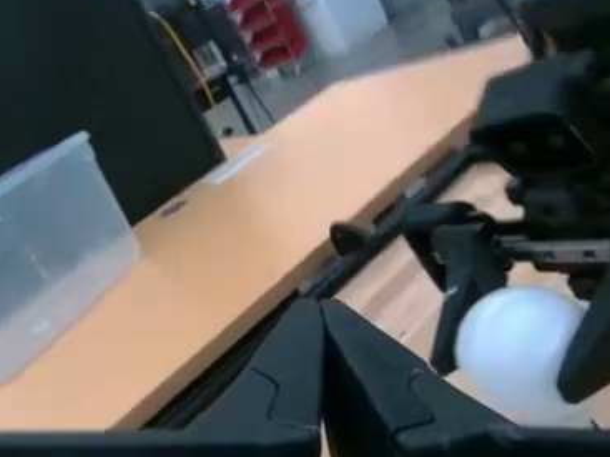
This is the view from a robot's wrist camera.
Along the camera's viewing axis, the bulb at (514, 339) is 23.7 cm out.
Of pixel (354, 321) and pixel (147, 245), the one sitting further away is pixel (147, 245).
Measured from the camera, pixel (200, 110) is 143.8 cm away.
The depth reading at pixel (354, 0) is 603.0 cm.
